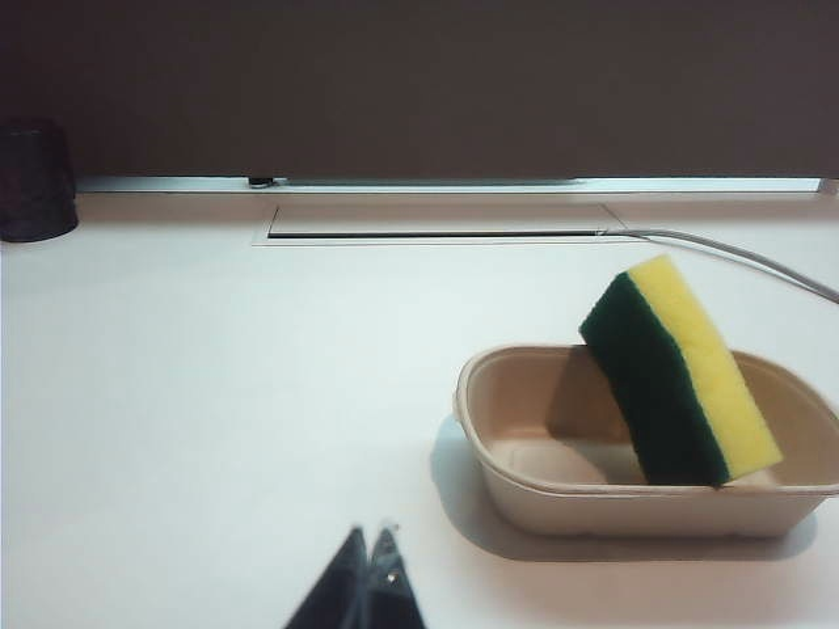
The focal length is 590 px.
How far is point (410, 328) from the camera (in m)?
0.442
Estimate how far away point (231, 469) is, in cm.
31.4
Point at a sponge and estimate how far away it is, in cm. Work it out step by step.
Pixel: (691, 413)
Endpoints: (619, 276), (722, 482)
Span in pixels = √((722 − 619)² + (482 − 276)²) = 230 px
Actual span ≈ 10.1 cm
Depth = focal length × actual span ÷ span in pixels = 590 × 10.1 ÷ 230 = 25.9 cm
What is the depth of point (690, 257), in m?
0.569
